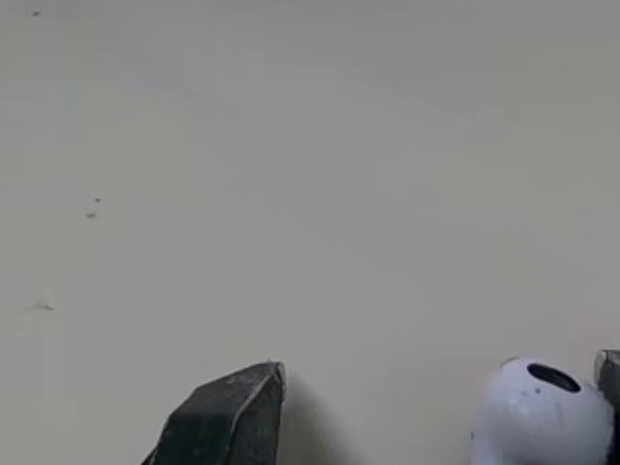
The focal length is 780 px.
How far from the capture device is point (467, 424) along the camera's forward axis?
9.9 centimetres

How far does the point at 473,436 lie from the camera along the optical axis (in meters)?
0.096

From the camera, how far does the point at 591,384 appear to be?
100 mm

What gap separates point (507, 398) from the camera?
0.091m

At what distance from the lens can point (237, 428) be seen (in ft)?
0.249

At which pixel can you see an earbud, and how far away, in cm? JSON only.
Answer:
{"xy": [533, 464], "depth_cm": 9.1}

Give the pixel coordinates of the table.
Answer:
[338,26]

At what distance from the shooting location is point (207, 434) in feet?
0.246
